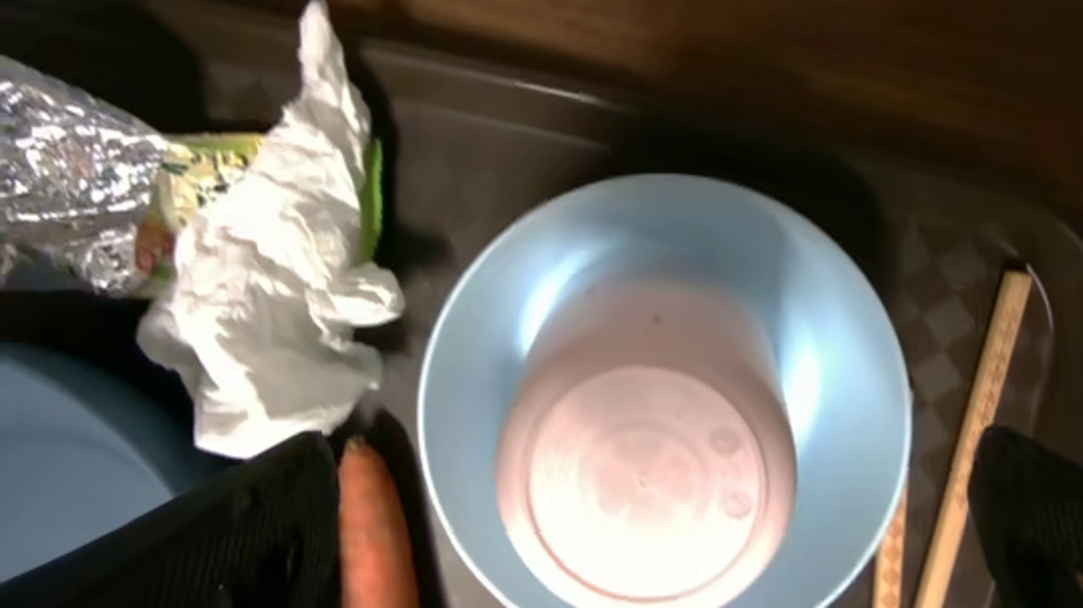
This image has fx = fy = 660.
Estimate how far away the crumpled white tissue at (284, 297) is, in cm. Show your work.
True size ≈ 10.3 cm
Edge pixels: (218, 454), (365, 105)
Size in pixels = √((365 - 218)² + (454 - 105)²) = 379 px
Depth = focal length · true size / size in pixels = 660 · 10.3 / 379 = 17.9 cm
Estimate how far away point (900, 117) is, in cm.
20.3
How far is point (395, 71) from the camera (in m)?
0.197
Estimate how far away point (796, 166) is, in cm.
20.3
